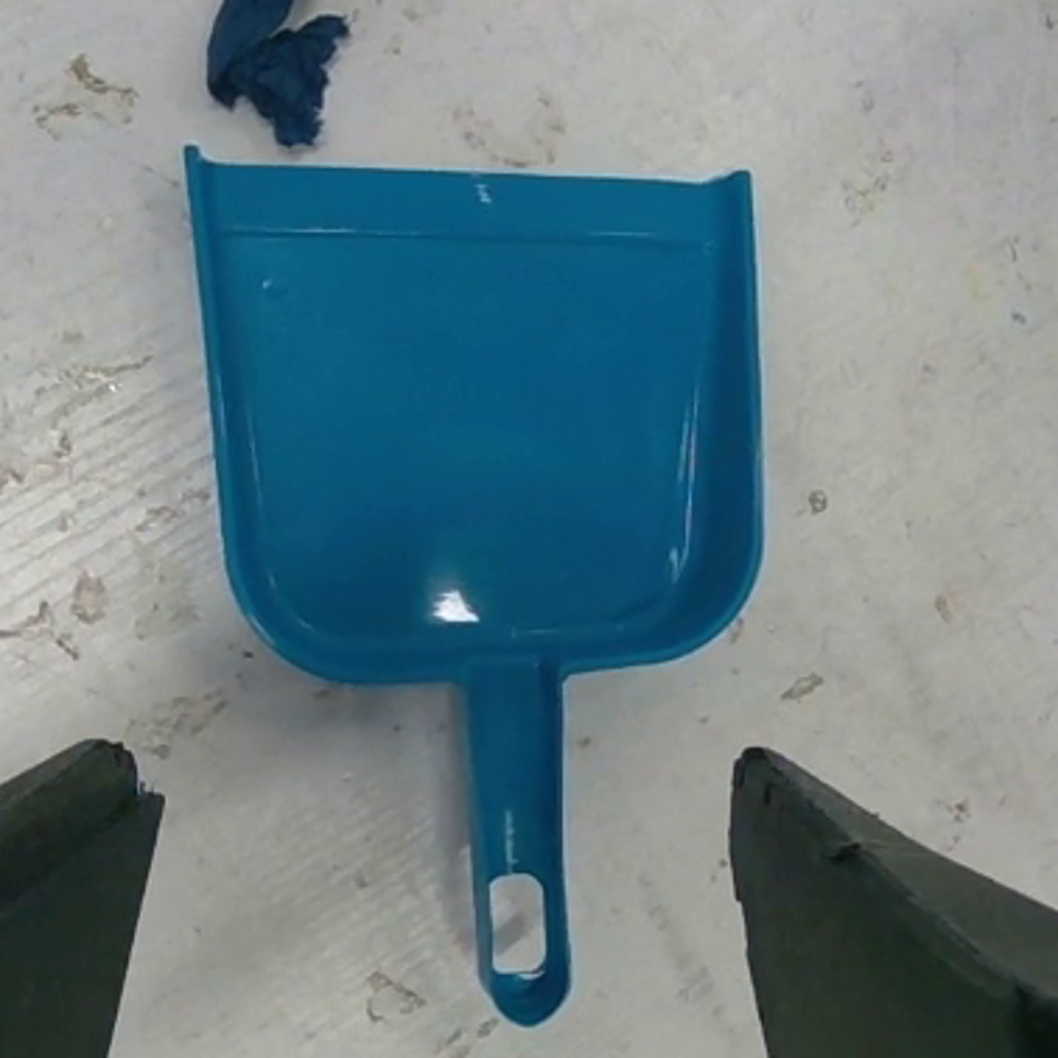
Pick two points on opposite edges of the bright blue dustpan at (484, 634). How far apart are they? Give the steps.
Actual span ≈ 18.1 cm
Opposite edges: (468, 173), (497, 1004)
Span in pixels = sqrt((497 - 468)^2 + (1004 - 173)^2) = 832 px
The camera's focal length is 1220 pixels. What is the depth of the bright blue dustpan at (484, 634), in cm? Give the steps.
Depth = focal length * actual span / span in pixels = 1220 * 18.1 / 832 = 26.5 cm
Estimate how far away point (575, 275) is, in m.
0.276
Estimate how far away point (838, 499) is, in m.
0.294
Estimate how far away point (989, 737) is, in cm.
30.6
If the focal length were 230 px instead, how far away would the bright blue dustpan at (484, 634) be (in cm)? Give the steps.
Depth = focal length * actual span / span in pixels = 230 * 18.1 / 832 = 5.0 cm
